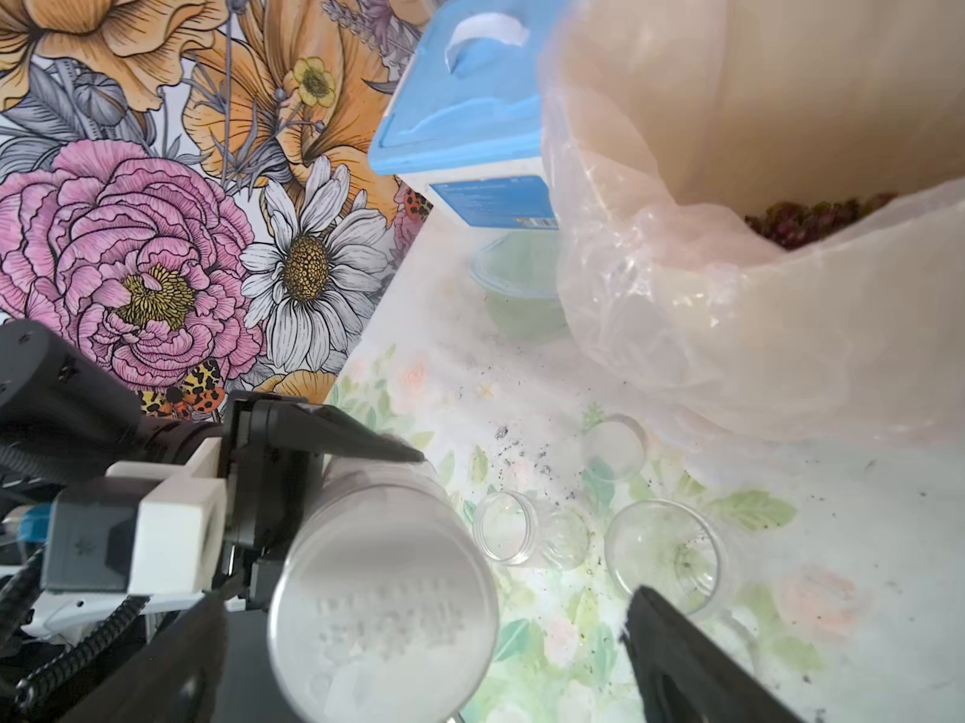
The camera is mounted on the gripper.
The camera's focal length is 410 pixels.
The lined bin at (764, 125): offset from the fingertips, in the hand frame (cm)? 24.3 right, 11.0 up and 27.7 forward
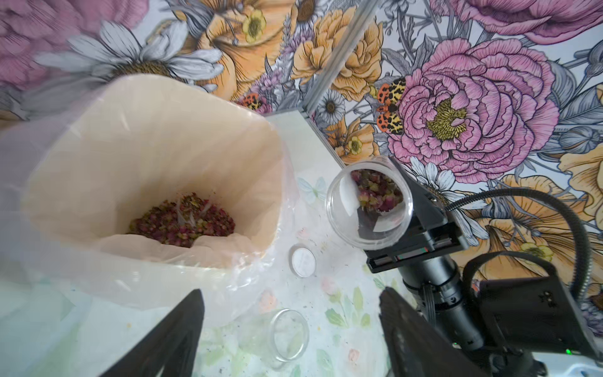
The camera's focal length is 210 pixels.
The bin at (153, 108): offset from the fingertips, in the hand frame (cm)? 18.3 left, 4.4 up and 22.3 forward
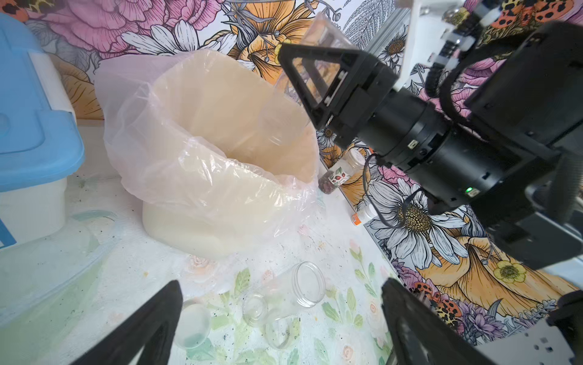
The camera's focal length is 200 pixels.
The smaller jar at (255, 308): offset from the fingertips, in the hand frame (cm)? 5.7 left, 29.9 down and 18.0 forward
